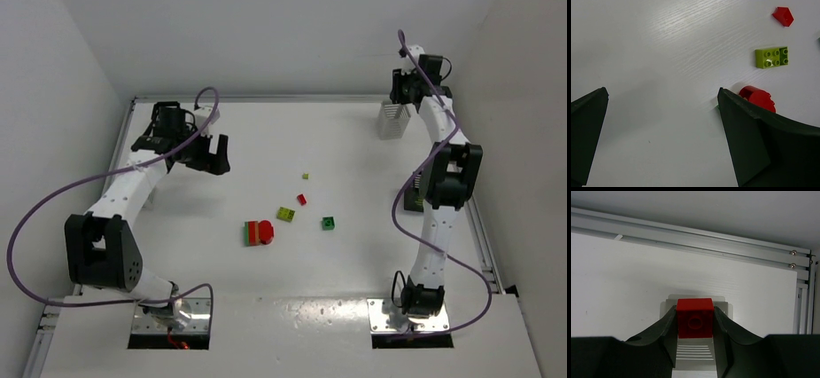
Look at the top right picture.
### What width must the gripper clear to close on the yellow-green brick at 772,57 (cm)? Leave out the unit.
3.3

### What size is the yellow-green brick at 772,57 along its longest edge (cm)? Leave out the unit.
5.3

